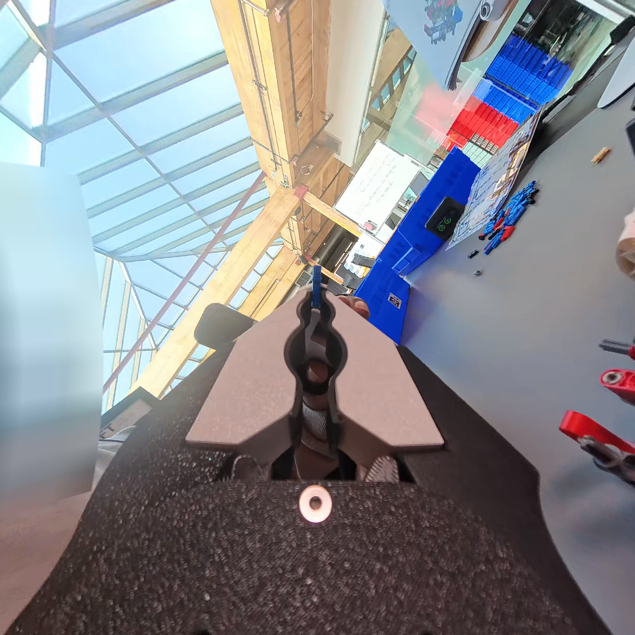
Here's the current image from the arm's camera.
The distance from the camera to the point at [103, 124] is 3.909 meters.
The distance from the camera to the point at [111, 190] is 4.826 meters.
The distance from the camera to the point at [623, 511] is 0.089 meters.
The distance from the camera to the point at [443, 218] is 0.570 meters.
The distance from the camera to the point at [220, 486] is 0.052 meters.
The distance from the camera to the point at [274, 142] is 4.846 meters.
